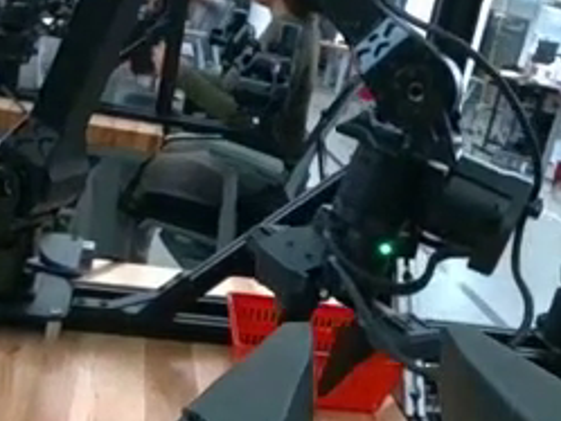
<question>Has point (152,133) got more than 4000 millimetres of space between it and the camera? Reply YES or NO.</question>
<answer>NO</answer>
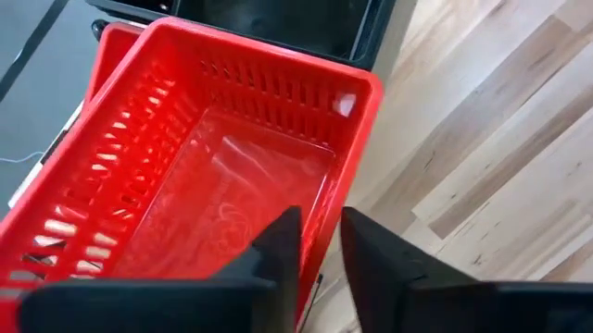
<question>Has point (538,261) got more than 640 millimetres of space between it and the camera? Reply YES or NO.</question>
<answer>NO</answer>
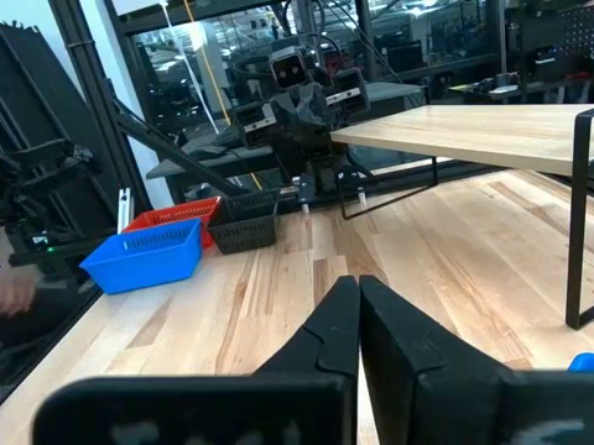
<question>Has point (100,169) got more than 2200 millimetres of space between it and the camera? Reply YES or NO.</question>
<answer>NO</answer>
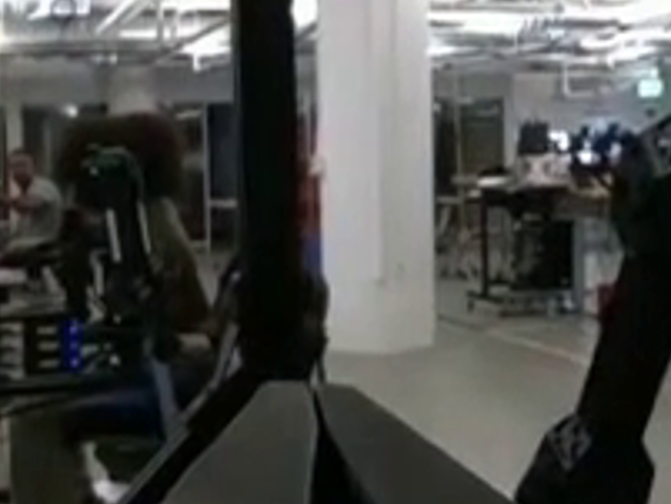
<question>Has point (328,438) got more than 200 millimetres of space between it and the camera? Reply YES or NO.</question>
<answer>NO</answer>
